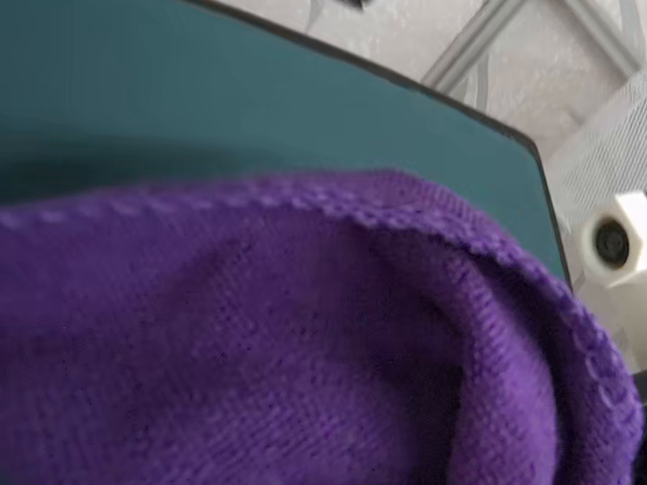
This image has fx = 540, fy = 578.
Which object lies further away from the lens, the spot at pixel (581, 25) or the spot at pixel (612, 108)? The spot at pixel (581, 25)
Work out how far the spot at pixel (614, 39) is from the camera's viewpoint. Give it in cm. 60.9 cm
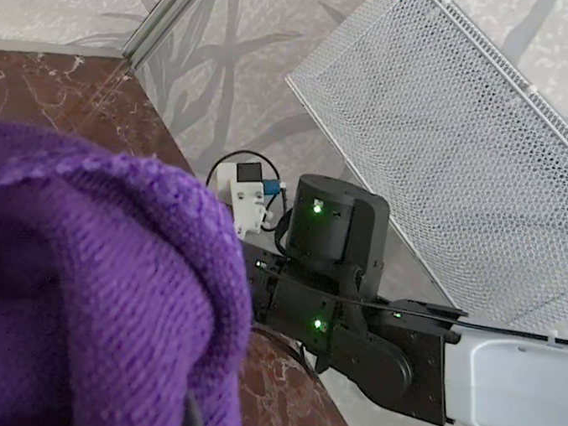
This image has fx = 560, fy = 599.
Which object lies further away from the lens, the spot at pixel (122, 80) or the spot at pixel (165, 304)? The spot at pixel (122, 80)
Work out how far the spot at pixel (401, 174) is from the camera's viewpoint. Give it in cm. 75.5 cm
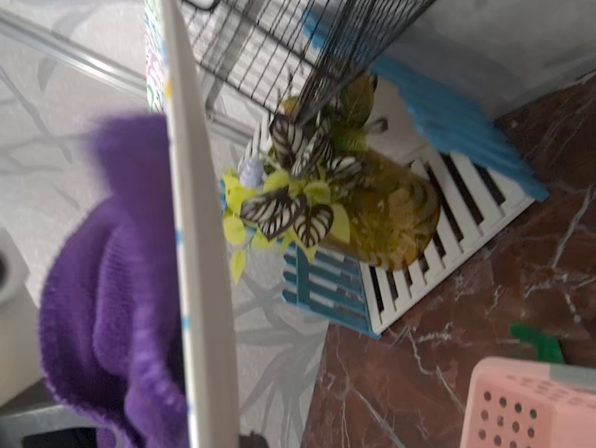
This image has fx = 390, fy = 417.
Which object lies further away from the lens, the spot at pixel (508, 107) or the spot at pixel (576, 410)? The spot at pixel (508, 107)
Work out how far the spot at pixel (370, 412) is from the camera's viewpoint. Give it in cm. 59.9 cm
